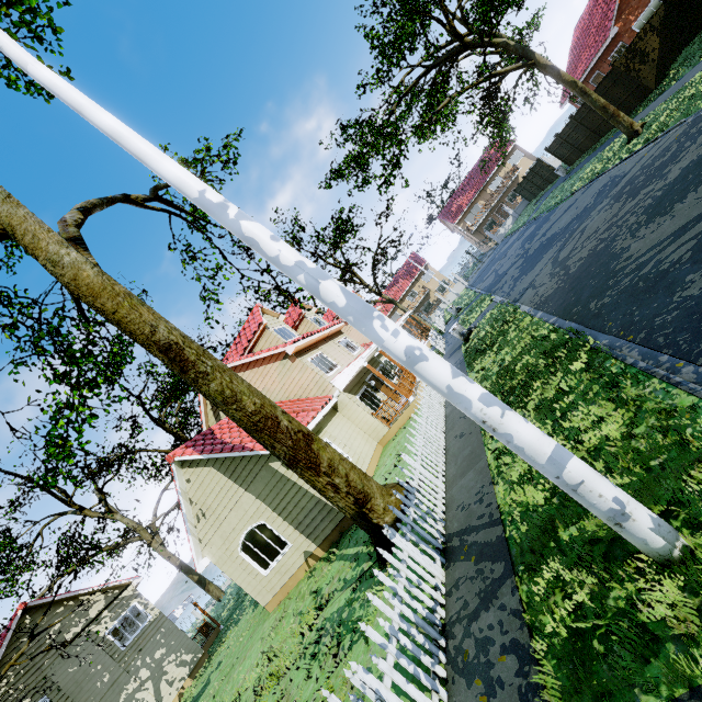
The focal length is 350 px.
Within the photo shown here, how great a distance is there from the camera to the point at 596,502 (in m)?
2.79

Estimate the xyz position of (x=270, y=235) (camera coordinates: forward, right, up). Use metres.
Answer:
(3.12, -0.72, 1.03)

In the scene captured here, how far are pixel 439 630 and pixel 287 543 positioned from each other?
9601mm

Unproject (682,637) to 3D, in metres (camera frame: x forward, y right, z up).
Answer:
(2.34, 2.21, -1.91)

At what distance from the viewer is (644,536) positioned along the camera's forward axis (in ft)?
8.99

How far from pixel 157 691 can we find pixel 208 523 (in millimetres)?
13372

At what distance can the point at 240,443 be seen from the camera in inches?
501

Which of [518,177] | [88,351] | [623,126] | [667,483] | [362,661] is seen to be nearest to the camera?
[667,483]

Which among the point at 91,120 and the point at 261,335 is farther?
the point at 261,335

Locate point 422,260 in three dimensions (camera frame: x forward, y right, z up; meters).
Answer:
(56.53, 11.57, 14.57)

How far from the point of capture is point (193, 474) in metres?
13.2

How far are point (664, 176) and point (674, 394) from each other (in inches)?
323

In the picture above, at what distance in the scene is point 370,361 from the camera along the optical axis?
22.6 meters

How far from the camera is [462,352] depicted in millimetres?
15898

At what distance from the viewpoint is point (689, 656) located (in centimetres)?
230

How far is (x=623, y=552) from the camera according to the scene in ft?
10.4

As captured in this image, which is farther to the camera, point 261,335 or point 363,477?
point 261,335

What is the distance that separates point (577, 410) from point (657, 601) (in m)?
2.96

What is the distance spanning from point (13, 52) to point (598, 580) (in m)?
7.40

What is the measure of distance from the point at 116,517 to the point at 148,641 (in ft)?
81.7

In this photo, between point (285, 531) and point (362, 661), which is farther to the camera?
point (285, 531)

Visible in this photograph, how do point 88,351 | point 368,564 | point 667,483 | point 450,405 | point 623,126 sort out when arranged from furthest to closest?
1. point 623,126
2. point 88,351
3. point 450,405
4. point 368,564
5. point 667,483

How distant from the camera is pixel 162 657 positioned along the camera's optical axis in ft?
64.9
